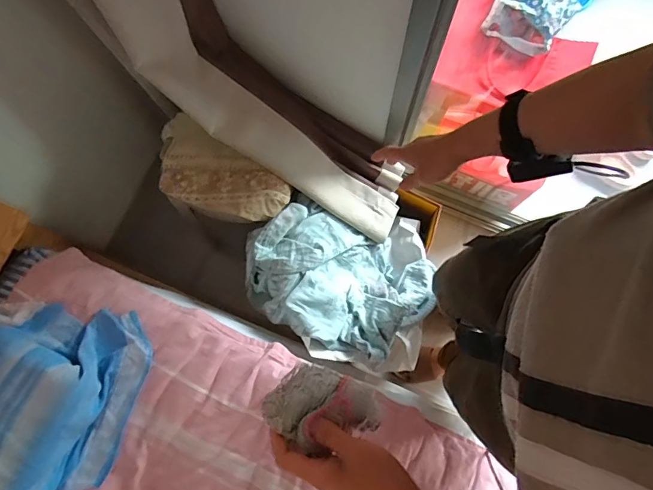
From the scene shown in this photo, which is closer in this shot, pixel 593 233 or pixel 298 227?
pixel 593 233

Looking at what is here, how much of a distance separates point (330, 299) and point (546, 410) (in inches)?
28.14

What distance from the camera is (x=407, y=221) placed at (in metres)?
1.13

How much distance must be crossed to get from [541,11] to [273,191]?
996 millimetres

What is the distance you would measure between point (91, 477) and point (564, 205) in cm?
135.4

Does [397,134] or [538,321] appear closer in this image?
[538,321]

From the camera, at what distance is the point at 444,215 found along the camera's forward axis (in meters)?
1.38

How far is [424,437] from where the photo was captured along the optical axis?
0.83 meters

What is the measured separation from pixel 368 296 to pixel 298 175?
1.060ft

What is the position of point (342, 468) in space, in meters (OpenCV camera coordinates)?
(0.014, 0.193, 0.376)

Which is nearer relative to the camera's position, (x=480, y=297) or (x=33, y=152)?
(x=480, y=297)

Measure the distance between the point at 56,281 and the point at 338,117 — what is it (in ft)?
2.36

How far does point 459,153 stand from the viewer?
1.782 feet

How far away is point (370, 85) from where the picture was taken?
95.2 centimetres

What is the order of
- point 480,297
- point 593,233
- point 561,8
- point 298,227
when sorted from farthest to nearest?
point 561,8 → point 298,227 → point 480,297 → point 593,233

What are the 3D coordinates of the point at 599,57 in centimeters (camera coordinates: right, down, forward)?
(94.2, -64.8, 150.6)

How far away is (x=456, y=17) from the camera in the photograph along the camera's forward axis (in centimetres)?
127.0

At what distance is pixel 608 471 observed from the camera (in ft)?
0.74

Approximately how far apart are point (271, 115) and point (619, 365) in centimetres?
83.6

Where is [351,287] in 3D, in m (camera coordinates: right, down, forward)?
(0.060, 0.102, 1.051)

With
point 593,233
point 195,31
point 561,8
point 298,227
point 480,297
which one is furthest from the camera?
point 561,8

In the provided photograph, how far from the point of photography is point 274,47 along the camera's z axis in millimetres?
931

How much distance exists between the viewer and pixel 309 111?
1.06m
